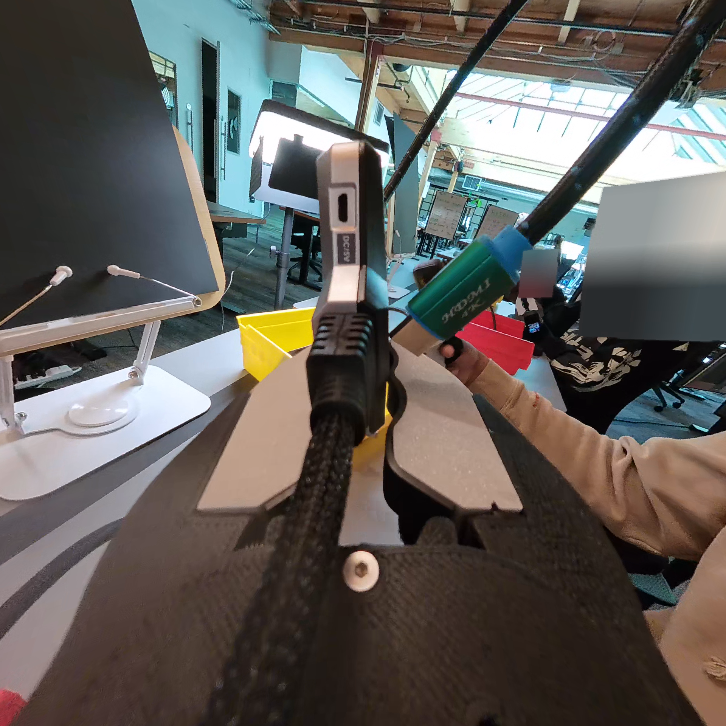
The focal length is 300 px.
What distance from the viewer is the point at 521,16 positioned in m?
3.637

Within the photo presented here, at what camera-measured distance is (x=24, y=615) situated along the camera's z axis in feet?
0.752

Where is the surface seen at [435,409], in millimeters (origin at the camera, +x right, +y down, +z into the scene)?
(21, 14, 89)

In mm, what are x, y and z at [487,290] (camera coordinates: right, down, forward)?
(40, -23, 97)

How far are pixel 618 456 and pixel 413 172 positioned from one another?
1.198 m

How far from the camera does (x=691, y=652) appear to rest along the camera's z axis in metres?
0.266

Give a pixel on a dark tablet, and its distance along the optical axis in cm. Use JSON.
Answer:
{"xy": [78, 157], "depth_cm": 29.9}

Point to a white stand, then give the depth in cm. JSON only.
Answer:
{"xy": [98, 424], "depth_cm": 38.0}

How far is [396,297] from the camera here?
4.089 feet

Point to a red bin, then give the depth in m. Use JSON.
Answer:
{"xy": [495, 342], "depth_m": 0.793}

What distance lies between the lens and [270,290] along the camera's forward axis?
3145mm

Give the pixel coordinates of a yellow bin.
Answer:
(271, 338)

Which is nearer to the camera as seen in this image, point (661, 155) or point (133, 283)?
point (133, 283)

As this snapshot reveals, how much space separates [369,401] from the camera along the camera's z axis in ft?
0.279

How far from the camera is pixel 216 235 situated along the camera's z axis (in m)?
1.876

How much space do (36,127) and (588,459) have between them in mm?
705

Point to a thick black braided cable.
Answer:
(326, 452)

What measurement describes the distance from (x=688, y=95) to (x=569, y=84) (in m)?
1.288

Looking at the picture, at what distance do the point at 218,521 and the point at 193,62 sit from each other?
6.131m

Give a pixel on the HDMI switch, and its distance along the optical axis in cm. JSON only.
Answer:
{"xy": [349, 235], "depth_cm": 8.6}

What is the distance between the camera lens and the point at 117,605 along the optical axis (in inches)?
1.92
